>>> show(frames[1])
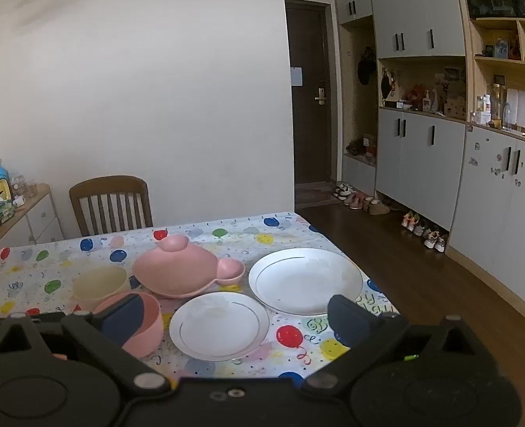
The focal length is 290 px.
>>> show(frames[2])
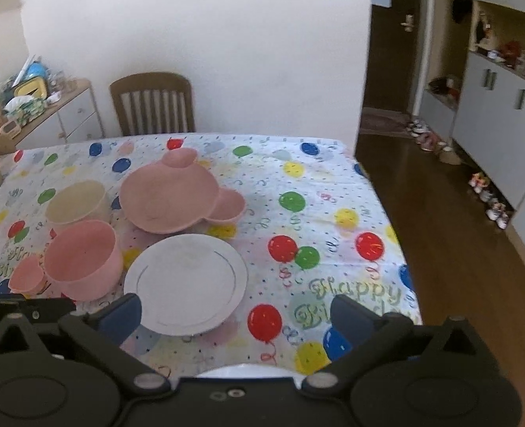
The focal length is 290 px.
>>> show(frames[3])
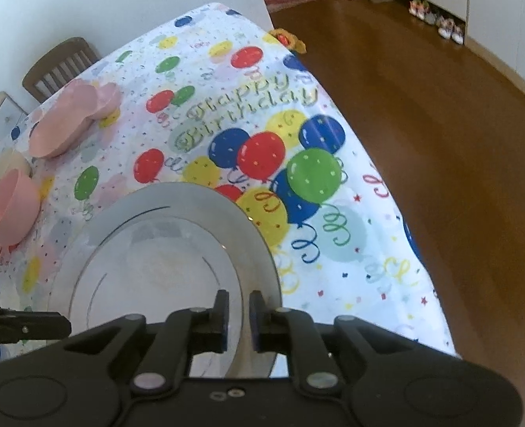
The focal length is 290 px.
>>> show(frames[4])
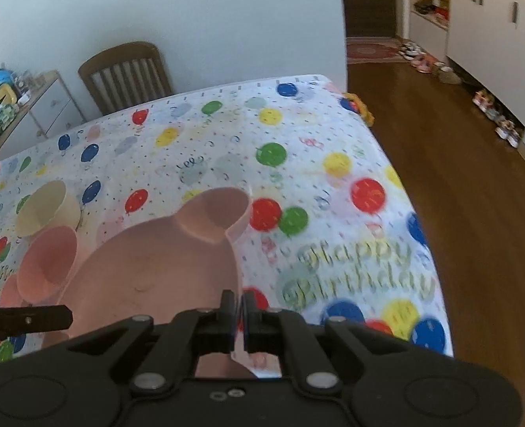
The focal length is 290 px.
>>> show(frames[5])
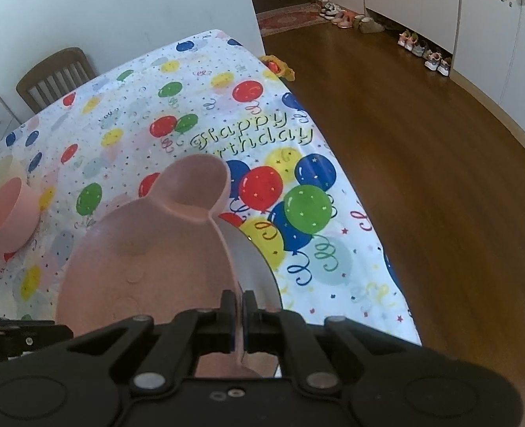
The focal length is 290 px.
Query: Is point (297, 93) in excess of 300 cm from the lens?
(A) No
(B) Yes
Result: (A)
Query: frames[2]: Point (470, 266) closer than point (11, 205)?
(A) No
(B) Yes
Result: (A)
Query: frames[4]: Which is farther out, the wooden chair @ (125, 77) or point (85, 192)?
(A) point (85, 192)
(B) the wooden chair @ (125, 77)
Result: (B)
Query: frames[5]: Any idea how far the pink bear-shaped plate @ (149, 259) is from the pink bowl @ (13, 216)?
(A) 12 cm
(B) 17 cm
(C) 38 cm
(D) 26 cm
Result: (D)
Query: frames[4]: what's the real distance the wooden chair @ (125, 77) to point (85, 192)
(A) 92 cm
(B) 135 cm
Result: (A)
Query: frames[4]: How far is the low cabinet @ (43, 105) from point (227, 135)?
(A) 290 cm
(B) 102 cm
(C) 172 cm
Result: (B)
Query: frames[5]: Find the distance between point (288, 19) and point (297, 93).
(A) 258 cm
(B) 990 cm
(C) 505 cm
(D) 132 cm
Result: (D)
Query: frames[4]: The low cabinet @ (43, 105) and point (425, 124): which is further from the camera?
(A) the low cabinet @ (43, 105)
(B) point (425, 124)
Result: (B)
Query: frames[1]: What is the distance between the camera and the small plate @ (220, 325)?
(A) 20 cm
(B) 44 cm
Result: (B)
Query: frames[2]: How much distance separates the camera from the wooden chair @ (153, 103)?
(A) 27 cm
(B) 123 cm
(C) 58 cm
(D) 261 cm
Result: (B)
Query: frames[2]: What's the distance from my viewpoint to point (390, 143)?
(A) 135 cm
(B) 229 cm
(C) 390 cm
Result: (B)
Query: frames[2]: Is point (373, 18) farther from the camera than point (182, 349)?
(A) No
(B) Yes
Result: (B)
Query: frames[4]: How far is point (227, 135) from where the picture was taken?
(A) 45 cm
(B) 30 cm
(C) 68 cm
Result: (A)
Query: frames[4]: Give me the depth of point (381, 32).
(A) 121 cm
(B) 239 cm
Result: (B)
